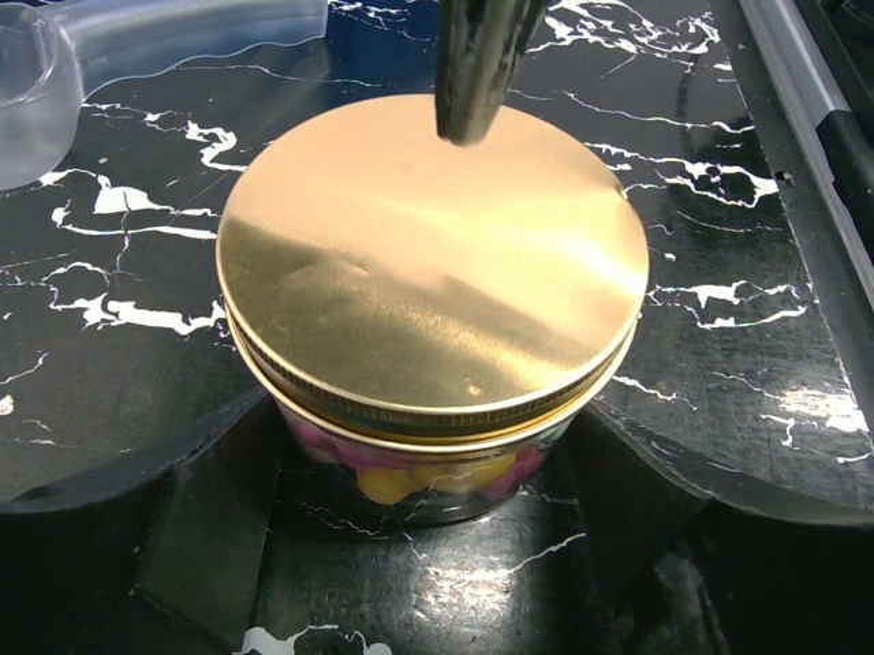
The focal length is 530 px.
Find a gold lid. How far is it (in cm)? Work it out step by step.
Location: (424, 283)
Edge pixels: (219, 231), (642, 297)
Apparent span = sqrt((642 - 219)^2 + (297 - 231)^2) = 428 px
True span ≈ 7.6 cm
Depth = focal length * true span / apparent span = 530 * 7.6 / 428 = 9.4 cm
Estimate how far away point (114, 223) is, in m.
0.183
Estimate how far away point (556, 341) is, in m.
0.088
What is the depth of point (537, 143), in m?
0.113
